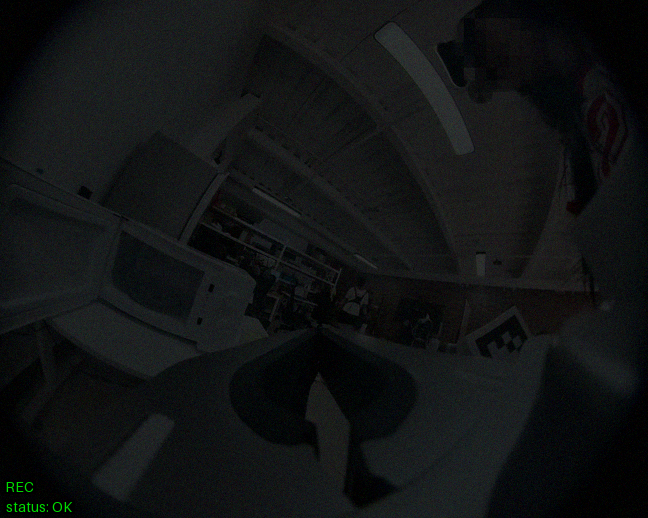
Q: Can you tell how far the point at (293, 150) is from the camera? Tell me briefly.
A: Somewhere near 6.5 ft.
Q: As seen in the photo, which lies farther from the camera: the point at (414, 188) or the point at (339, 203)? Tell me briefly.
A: That would be the point at (339, 203).
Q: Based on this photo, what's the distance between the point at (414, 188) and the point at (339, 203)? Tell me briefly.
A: 4.0 ft or so.
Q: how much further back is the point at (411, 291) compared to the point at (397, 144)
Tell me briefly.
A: By about 8.2 ft.
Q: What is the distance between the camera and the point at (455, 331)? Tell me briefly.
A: 8.6 ft or so.
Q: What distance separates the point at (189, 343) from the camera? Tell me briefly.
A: It's about 1.0 ft away.
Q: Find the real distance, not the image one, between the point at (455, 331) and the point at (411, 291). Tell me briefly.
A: Close to 4.8 ft.
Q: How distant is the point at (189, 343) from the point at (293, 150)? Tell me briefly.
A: Looks like 8.2 ft.
